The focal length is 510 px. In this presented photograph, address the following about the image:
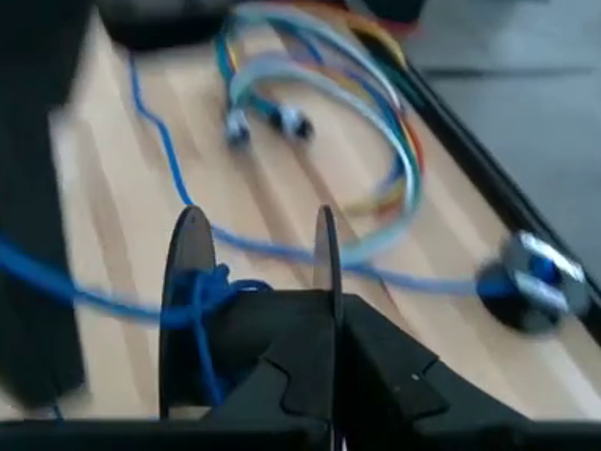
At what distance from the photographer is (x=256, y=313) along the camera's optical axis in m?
0.116

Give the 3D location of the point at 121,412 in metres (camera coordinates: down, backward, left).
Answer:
(0.095, -0.254, 0.092)

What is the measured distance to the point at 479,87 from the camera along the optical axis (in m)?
2.237

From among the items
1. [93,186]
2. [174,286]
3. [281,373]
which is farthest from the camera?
[93,186]

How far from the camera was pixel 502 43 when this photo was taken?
2.578 meters

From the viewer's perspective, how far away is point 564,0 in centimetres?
318.2

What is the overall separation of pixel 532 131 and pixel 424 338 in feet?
6.709

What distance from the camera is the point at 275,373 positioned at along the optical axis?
0.068 meters

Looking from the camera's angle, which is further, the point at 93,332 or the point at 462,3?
the point at 462,3

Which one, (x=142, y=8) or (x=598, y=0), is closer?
(x=142, y=8)

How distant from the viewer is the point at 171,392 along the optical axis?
0.362ft

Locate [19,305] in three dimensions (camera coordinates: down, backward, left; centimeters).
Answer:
(1.3, -7.9, 4.5)

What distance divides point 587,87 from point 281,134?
8.559ft

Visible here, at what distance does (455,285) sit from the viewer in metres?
0.371

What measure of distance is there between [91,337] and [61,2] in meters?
0.225

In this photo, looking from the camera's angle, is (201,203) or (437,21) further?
(437,21)

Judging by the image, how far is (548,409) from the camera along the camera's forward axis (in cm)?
32.6

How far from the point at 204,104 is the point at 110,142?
0.091 meters

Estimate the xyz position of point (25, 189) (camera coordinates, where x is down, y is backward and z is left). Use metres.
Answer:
(-0.006, -0.082, 0.046)

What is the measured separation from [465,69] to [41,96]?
2437mm

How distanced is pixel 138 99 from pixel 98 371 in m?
0.226

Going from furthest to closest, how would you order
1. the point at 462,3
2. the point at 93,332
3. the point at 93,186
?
the point at 462,3, the point at 93,186, the point at 93,332

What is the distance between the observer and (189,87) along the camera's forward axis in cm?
43.1
